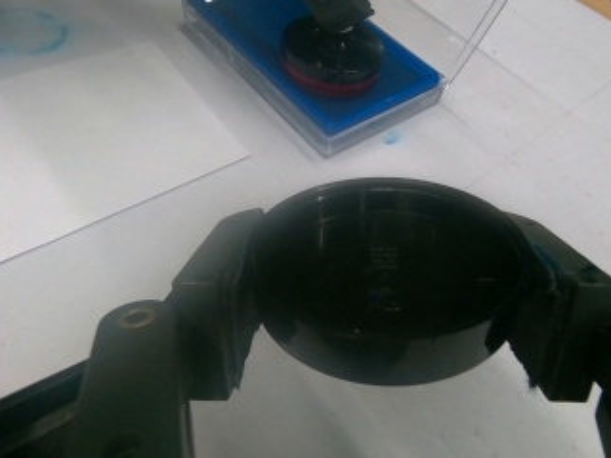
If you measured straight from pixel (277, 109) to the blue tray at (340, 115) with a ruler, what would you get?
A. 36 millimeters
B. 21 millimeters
A.

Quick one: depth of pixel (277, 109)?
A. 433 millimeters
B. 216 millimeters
B.

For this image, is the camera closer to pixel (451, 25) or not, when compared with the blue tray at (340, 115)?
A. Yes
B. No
B.

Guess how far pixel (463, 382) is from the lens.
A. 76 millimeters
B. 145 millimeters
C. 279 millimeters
B.

